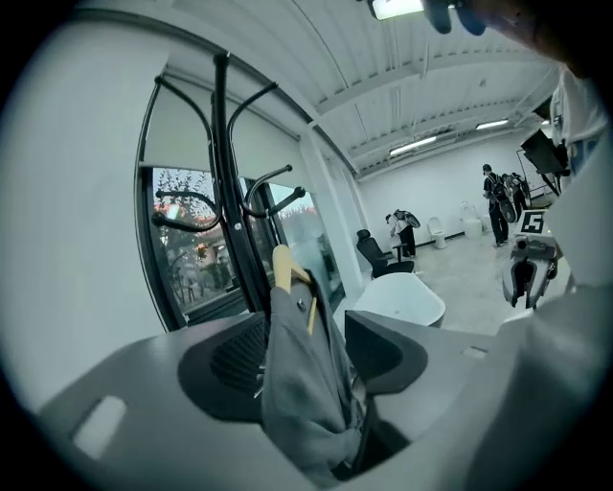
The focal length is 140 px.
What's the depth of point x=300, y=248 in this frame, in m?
1.331
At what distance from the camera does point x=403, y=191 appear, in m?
3.520
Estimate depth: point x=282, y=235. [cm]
100.9
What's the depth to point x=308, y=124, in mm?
1563
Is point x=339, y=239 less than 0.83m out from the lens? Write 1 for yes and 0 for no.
0
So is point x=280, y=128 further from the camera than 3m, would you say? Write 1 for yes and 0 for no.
0
